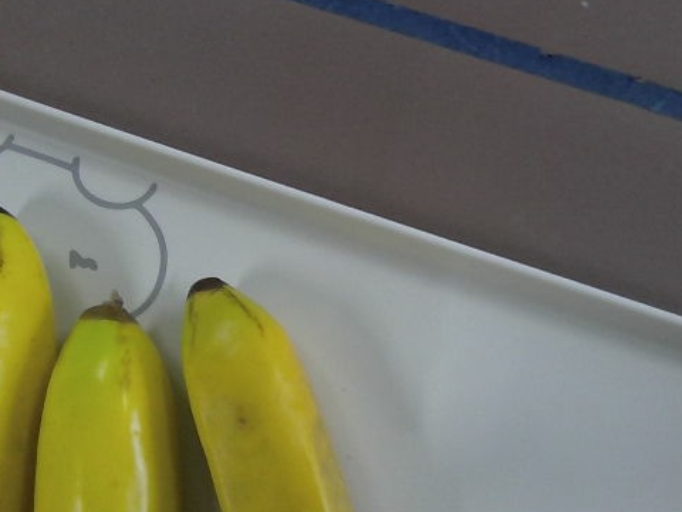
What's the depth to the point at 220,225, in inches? It's about 8.8 inches away.
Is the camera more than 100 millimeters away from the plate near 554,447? yes
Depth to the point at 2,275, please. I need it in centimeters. About 19.6 centimeters.
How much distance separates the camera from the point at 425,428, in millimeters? The camera is 211 millimeters from the point at 425,428.
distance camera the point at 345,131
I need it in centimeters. The point at 345,131 sits about 22.6 centimeters away.
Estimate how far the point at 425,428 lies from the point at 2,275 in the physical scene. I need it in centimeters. Roughly 13.8 centimeters in a straight line.
